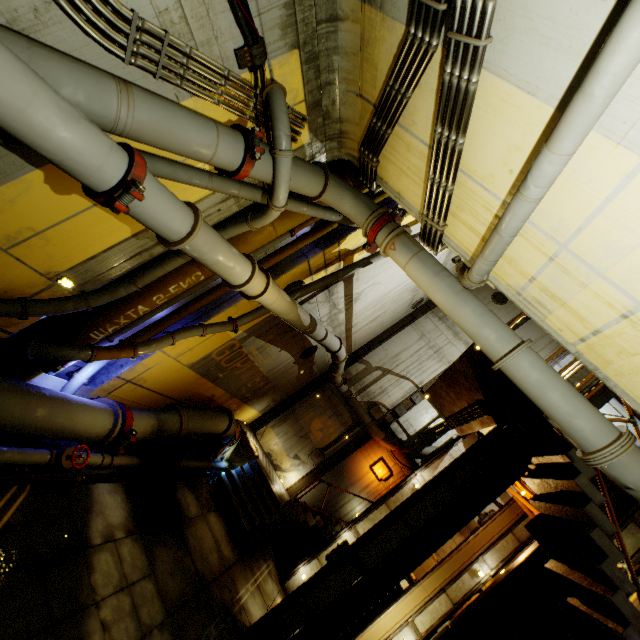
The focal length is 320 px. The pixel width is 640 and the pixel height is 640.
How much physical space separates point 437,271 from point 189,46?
4.20m

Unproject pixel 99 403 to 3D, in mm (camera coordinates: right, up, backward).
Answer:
(-4245, -1607, -6160)

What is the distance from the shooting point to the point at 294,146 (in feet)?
17.3

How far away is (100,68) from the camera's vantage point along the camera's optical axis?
3.25m

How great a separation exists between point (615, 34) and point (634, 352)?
2889 millimetres

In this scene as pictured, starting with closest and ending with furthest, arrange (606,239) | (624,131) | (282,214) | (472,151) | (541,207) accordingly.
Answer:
(624,131)
(606,239)
(541,207)
(472,151)
(282,214)

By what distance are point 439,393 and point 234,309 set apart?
26.0 feet

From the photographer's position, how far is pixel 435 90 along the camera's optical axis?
11.9 feet

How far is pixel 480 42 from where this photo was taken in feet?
9.20

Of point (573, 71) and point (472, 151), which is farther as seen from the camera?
point (472, 151)

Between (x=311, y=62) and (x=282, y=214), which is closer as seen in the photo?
(x=311, y=62)

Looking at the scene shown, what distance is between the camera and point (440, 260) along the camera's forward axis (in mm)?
13742

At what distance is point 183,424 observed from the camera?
26.5ft

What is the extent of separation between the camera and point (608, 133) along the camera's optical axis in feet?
8.28

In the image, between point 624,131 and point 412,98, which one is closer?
point 624,131

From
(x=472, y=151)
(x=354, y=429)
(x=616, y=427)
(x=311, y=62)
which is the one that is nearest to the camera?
(x=472, y=151)

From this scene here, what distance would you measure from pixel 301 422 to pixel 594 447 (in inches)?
510

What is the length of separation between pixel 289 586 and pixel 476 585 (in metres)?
6.16

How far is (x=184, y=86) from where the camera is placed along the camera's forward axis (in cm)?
370

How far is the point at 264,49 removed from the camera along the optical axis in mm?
3908

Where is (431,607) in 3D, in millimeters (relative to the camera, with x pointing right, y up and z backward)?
(3596, -9272, -10320)

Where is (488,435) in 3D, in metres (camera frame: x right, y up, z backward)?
(4.55, -3.12, -8.65)

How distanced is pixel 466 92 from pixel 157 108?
309 cm
